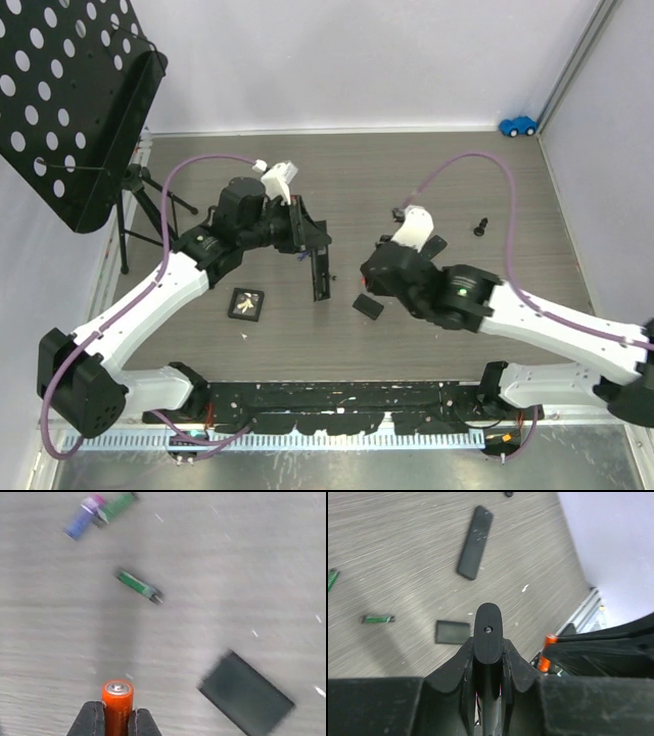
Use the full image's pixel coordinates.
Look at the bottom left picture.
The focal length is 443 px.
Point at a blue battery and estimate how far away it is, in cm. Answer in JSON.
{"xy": [81, 521], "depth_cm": 37.9}
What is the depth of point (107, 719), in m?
0.130
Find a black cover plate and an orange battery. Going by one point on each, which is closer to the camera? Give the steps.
Black cover plate: pixel (246, 696), depth: about 32.4 cm
Orange battery: pixel (116, 729), depth: about 11.9 cm
Depths: 11.9 < 32.4
Closer: orange battery
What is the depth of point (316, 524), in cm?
31.6
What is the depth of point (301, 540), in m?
0.319
